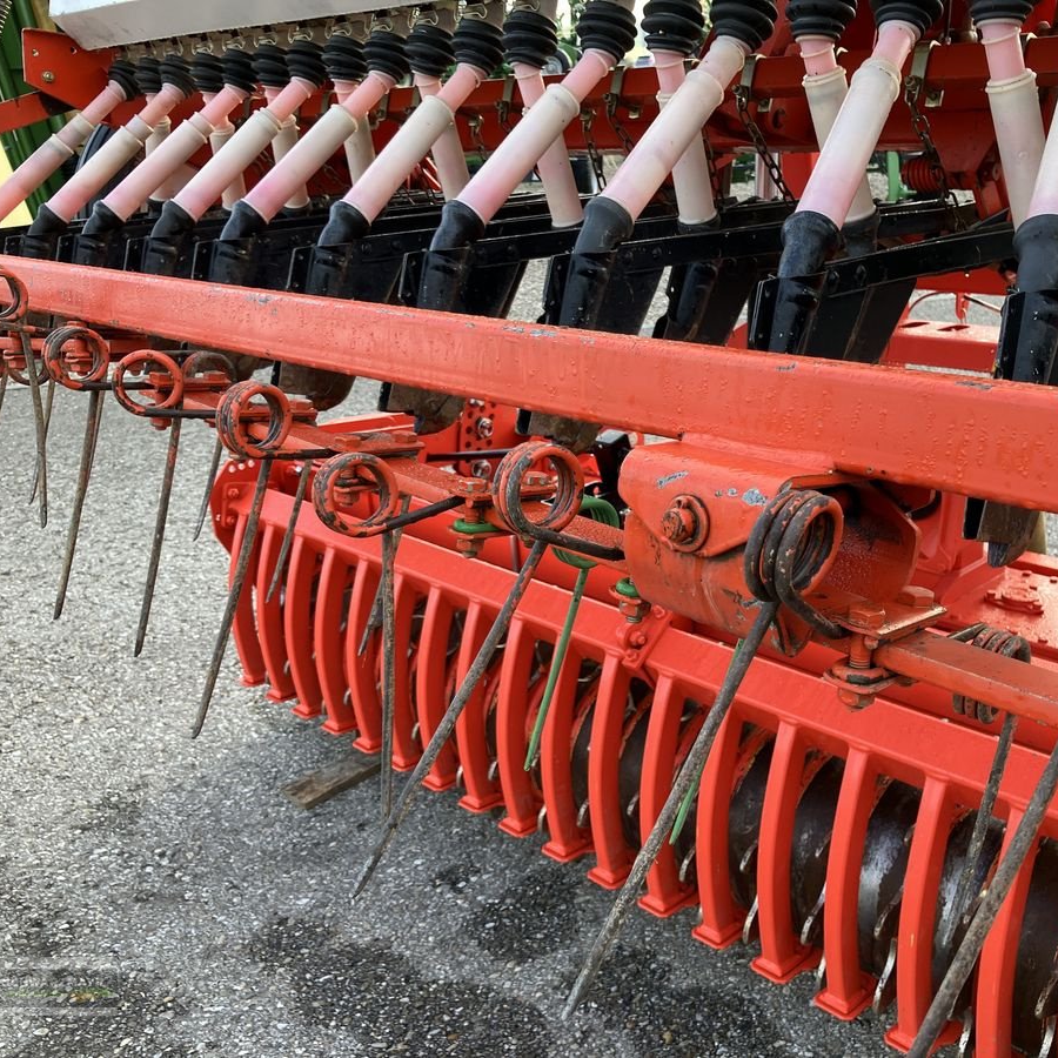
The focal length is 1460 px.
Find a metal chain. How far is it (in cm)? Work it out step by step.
Position in the image: (930, 147)
Opposite edges: (908, 79), (958, 227)
Span in the image = √((958 − 908)² + (227 − 79)²) = 156 px
True span ≈ 17.0 cm
Distance from the camera = focal length × true span / span in the image = 1460 × 17.0 / 156 = 159.1 cm
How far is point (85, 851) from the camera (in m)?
2.14
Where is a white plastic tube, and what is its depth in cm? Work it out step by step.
Position in the image: (859, 127)
Opposite edges: (823, 214), (903, 22)
Span in the image = √((903 − 823)² + (214 − 22)²) = 208 px
True span ≈ 18.8 cm
Distance from the camera = focal length × true span / span in the image = 1460 × 18.8 / 208 = 132.0 cm
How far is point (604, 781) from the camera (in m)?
1.79
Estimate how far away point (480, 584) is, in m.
1.94
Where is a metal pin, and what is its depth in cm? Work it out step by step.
Position in the image: (675, 803)
Opposite edges: (567, 1017), (774, 602)
Span in the image = √((774 − 567)² + (1017 − 602)²) = 464 px
True span ≈ 36.9 cm
Distance from the camera = focal length × true span / span in the image = 1460 × 36.9 / 464 = 116.1 cm
